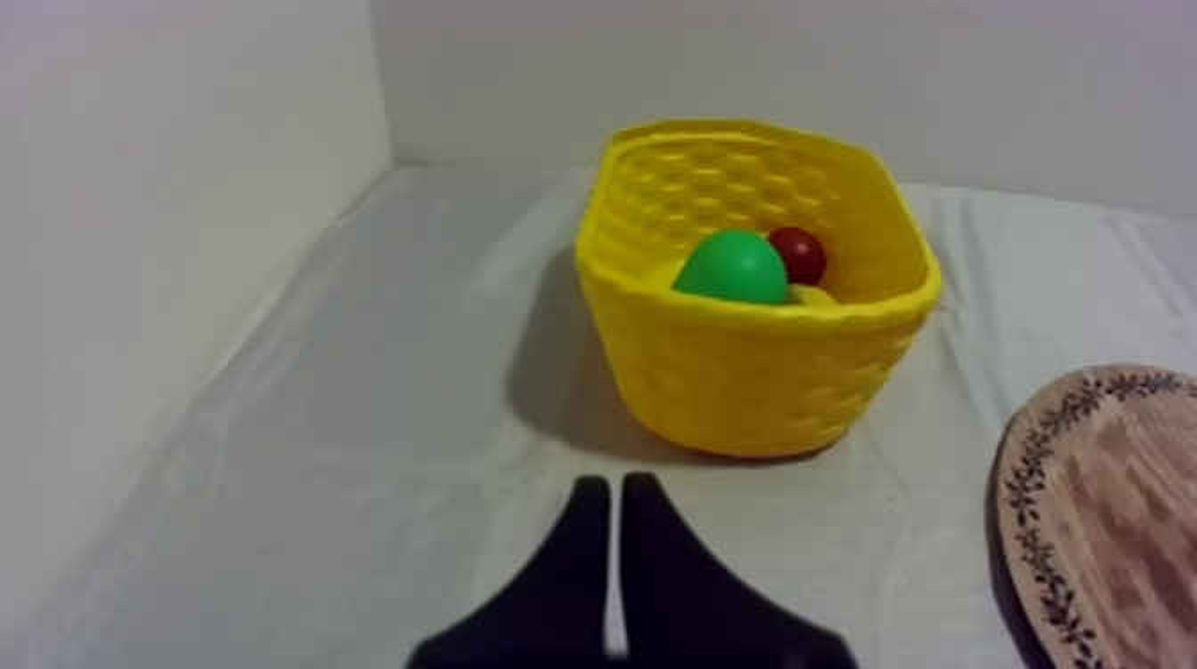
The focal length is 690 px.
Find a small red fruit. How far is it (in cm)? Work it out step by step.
Position in the image: (797, 251)
Edges: (788, 227), (816, 285)
Apparent size = √((816 - 788)² + (285 - 227)²) = 64 px
Real size ≈ 4.6 cm
Depth = focal length × real size / apparent size = 690 × 4.6 / 64 = 49.6 cm
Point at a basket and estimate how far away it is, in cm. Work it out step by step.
Position in the image: (757, 356)
Edges: (575, 254), (920, 328)
Apparent size = √((920 - 575)² + (328 - 254)²) = 353 px
Real size ≈ 18.2 cm
Depth = focal length × real size / apparent size = 690 × 18.2 / 353 = 35.6 cm
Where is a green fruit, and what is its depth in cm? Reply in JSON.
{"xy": [731, 267], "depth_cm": 40.9}
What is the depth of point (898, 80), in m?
0.597
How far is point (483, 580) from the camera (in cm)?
32.1
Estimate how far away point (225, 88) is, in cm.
45.8
